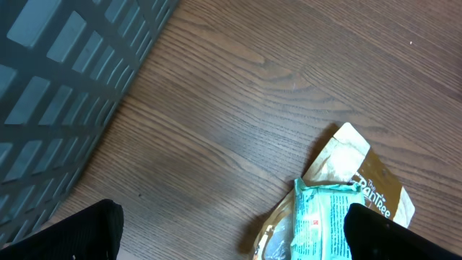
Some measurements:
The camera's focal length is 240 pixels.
- Euclidean distance to the teal packet from fingertips: 188 millimetres
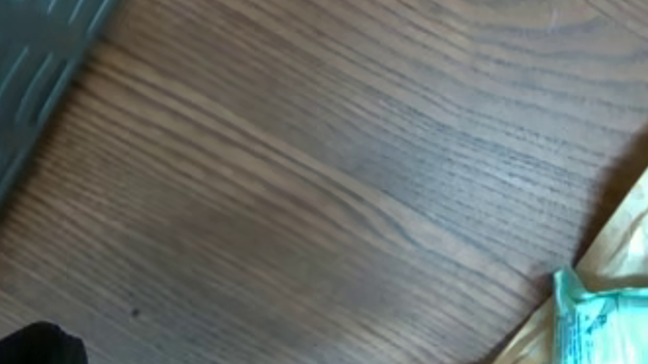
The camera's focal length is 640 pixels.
- Euclidean distance to the teal packet from fingertips: 189 millimetres
